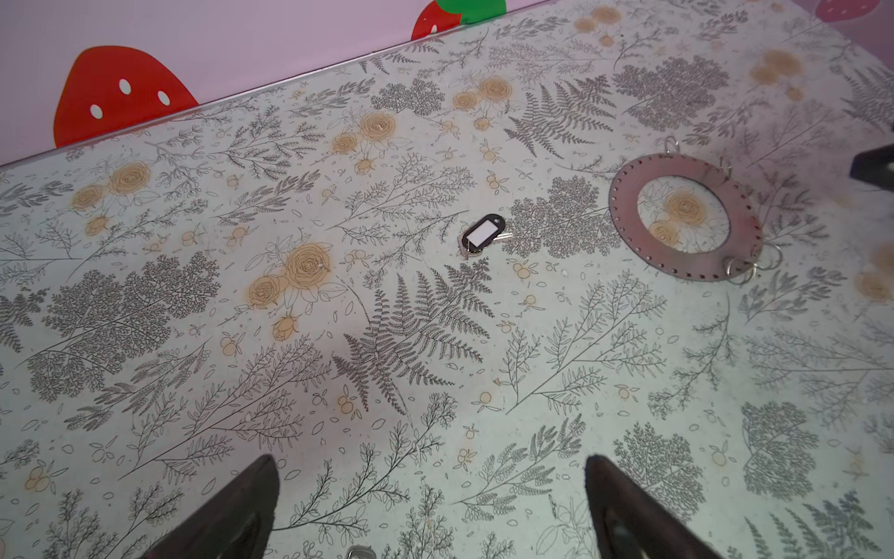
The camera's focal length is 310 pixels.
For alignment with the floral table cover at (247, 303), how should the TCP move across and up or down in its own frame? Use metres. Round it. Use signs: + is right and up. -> [-0.16, -0.04]
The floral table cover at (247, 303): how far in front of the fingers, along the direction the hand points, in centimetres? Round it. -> 18
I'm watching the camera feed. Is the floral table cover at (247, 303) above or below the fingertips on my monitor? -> above
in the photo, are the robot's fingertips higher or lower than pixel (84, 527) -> higher
